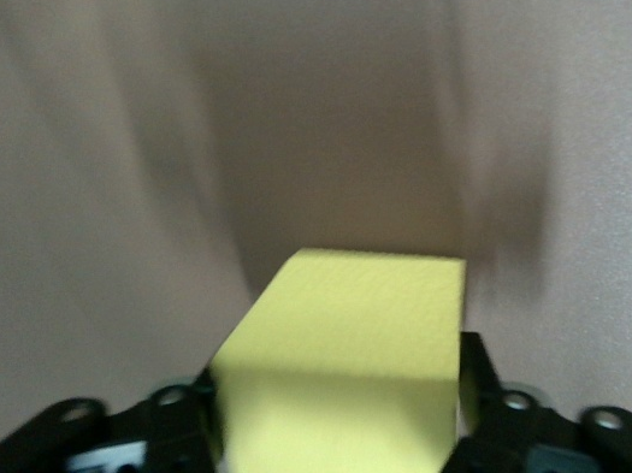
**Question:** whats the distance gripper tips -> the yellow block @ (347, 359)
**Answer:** 49mm, roughly.

